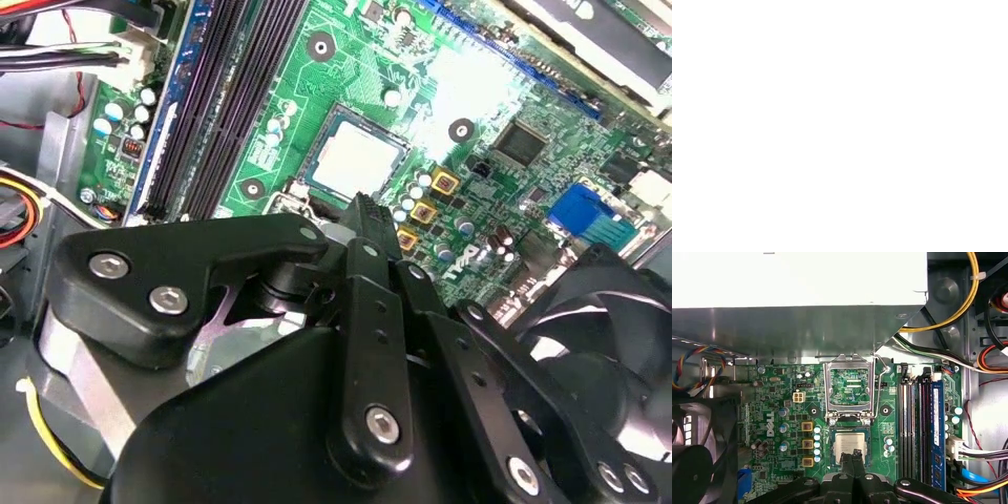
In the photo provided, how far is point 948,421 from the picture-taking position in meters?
0.215

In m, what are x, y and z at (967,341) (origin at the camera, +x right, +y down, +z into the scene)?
(0.139, -0.042, 0.225)

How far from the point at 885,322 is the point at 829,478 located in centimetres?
8.4

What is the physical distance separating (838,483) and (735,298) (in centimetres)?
9.3

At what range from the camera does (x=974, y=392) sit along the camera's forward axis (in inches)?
8.73

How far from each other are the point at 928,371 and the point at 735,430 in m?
0.181

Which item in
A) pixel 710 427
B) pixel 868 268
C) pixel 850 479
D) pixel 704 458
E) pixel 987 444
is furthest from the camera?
pixel 987 444

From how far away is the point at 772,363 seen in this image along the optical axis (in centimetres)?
22.6

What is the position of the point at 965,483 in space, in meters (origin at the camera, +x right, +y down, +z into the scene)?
(0.115, 0.094, 0.188)

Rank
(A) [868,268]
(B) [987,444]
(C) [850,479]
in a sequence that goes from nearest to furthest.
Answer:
(A) [868,268], (C) [850,479], (B) [987,444]

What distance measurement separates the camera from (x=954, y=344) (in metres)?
0.229

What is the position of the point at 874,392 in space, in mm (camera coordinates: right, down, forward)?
(36, 12, 217)

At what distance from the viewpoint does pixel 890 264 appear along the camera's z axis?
78 millimetres

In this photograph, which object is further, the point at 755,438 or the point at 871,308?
the point at 755,438

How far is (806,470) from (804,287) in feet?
0.631

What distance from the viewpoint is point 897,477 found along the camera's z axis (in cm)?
21.6

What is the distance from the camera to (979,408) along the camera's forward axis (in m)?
0.229

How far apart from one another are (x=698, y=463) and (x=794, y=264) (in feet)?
0.413

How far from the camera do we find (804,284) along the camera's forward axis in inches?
3.08

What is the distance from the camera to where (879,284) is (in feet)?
0.255

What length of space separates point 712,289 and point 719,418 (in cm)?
10.8

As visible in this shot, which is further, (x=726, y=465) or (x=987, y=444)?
(x=987, y=444)

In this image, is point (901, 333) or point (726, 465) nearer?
point (726, 465)
